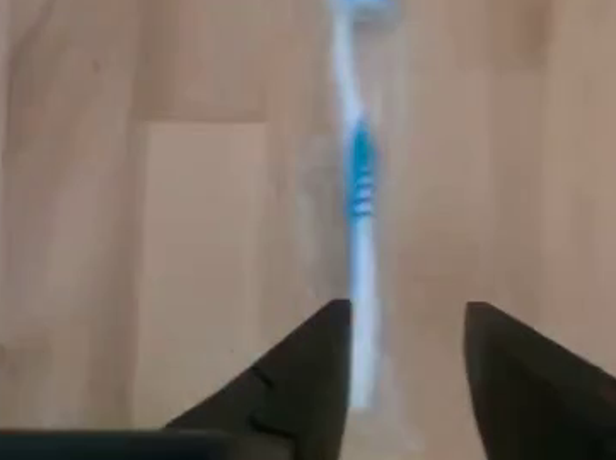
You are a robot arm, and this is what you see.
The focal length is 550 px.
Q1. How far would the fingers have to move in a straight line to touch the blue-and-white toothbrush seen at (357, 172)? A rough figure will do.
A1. around 8 cm

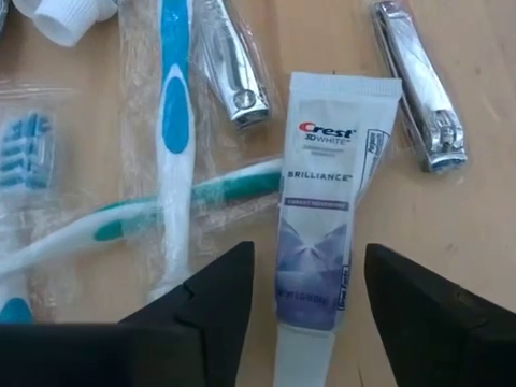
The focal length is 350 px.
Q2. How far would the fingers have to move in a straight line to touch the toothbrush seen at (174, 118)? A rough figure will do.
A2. around 7 cm

